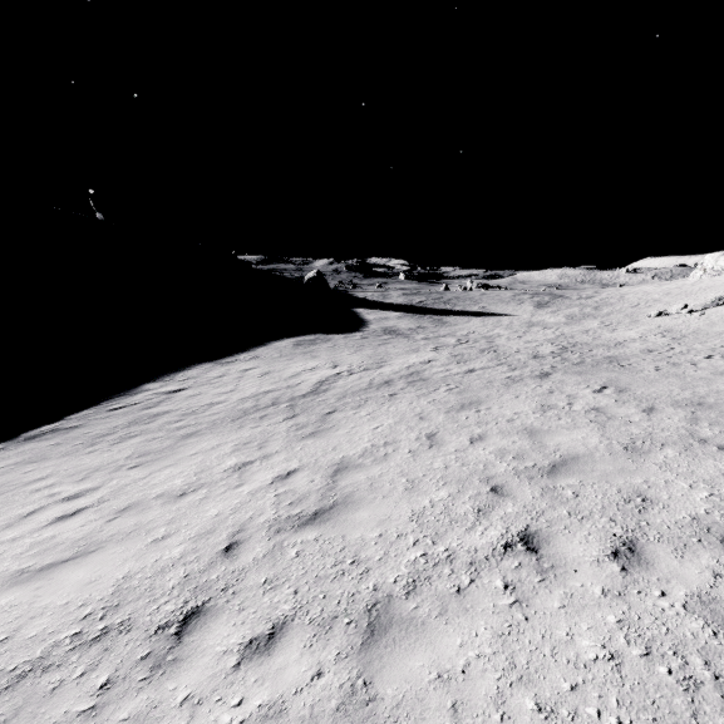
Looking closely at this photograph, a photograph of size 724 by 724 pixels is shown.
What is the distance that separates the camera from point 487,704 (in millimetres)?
3246

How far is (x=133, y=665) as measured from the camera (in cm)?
418

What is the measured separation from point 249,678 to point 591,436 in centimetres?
728

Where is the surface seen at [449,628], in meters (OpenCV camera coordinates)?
(0.87, 2.64, 4.01)

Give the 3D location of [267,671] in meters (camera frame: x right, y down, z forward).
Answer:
(-0.89, 2.95, 3.87)

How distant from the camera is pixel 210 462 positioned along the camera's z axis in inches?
379

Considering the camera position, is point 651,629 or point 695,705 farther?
point 651,629

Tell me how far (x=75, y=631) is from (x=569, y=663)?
531 centimetres

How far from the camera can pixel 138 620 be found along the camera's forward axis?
4.80 meters

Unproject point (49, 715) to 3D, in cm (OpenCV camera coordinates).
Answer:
(-287, 325, 376)

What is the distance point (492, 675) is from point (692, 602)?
2.14 m

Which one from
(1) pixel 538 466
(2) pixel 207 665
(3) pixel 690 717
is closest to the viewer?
(3) pixel 690 717

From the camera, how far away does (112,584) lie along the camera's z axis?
5559 millimetres

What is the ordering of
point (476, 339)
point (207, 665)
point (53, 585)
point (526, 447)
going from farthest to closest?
point (476, 339)
point (526, 447)
point (53, 585)
point (207, 665)

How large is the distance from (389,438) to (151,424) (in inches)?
338

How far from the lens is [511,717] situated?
312 centimetres

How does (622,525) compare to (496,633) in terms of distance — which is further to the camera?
(622,525)

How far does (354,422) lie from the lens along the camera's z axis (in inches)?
433

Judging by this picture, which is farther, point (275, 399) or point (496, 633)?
point (275, 399)

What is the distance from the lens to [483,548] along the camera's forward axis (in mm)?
5082

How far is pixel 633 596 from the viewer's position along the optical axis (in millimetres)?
4045

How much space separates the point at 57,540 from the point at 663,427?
1153cm

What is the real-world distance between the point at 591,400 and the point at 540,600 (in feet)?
24.7
